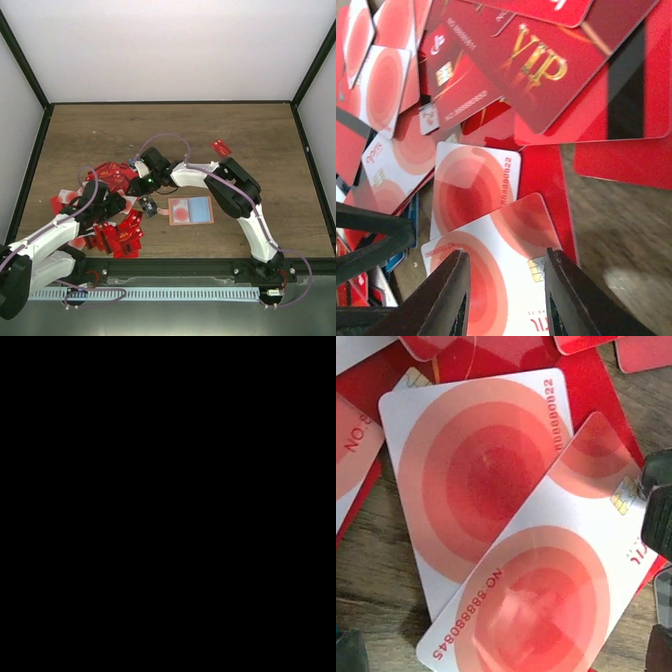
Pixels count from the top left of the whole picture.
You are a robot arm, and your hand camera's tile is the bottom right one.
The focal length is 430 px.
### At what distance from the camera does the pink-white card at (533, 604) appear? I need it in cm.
12

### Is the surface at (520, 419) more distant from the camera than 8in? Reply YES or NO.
NO

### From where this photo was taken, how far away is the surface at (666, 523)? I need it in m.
0.10

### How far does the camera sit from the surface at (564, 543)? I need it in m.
0.12

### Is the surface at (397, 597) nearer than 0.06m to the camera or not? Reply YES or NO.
NO

